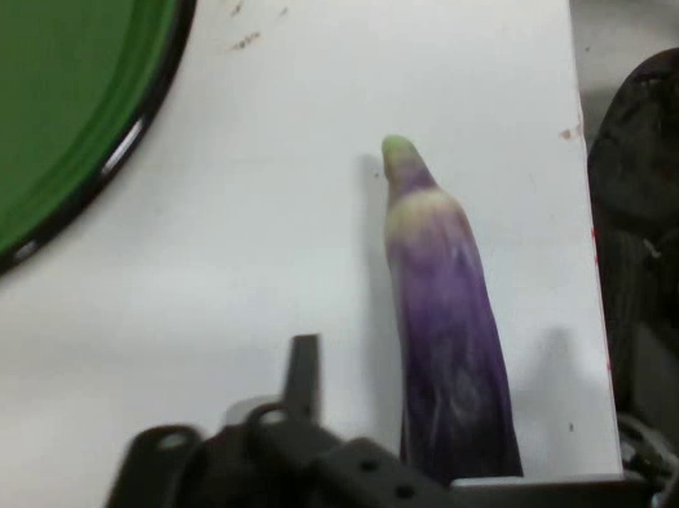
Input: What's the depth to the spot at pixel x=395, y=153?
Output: 22 cm
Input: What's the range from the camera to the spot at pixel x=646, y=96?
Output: 68 cm
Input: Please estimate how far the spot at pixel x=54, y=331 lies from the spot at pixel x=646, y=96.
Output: 60 cm
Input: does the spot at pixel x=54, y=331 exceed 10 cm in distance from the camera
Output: Yep
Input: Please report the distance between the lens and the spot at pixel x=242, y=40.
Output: 24 cm
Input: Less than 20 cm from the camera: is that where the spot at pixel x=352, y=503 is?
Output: Yep
